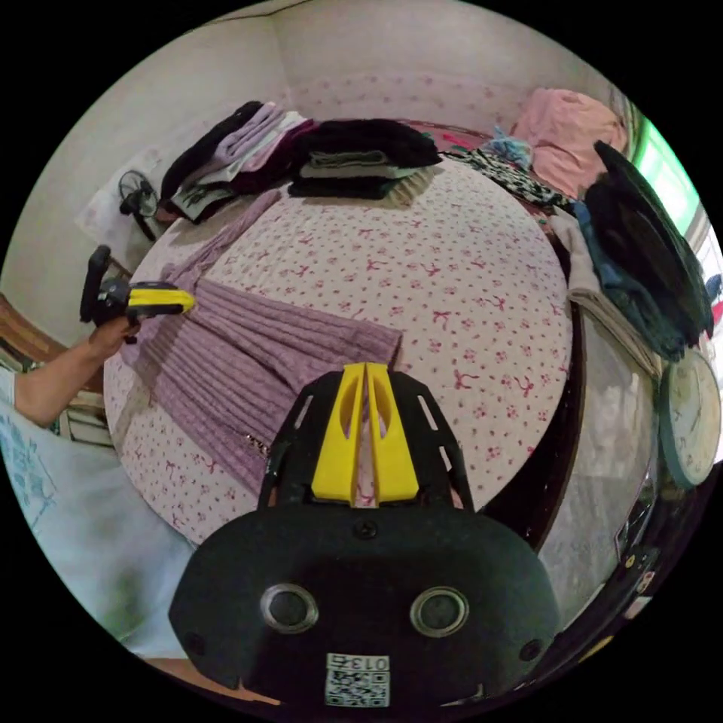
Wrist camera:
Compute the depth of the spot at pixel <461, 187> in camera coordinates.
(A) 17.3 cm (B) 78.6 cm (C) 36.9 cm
(C)
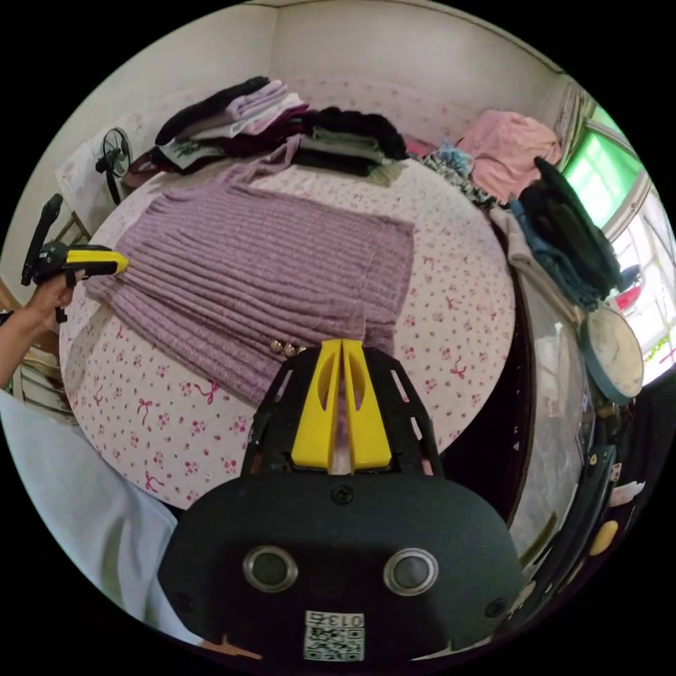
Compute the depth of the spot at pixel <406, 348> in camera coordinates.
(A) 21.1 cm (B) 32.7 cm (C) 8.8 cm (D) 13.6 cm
(A)
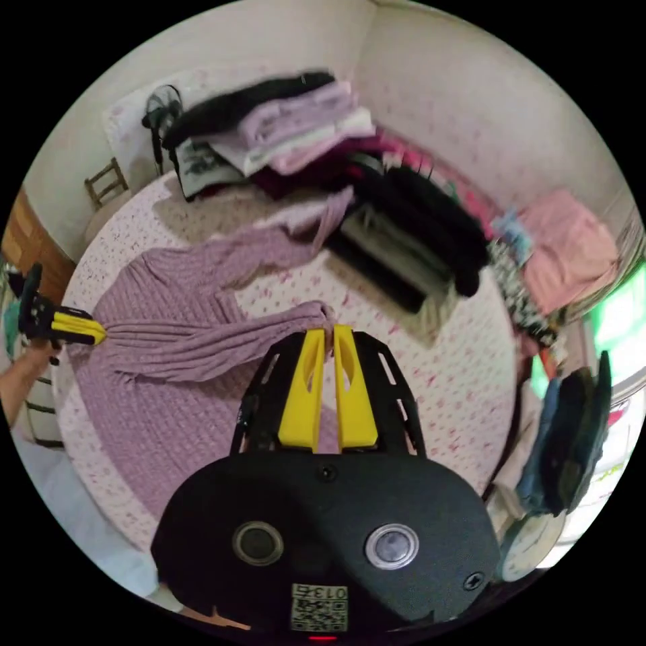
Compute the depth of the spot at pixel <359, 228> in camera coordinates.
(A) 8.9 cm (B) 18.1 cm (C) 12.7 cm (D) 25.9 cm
(D)
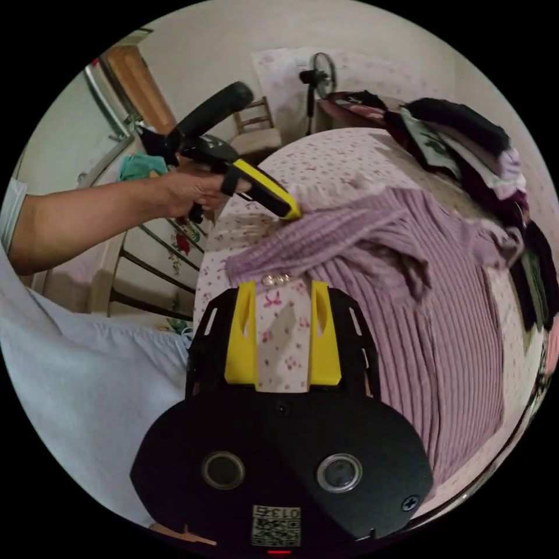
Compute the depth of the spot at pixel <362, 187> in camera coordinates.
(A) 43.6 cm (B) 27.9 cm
(B)
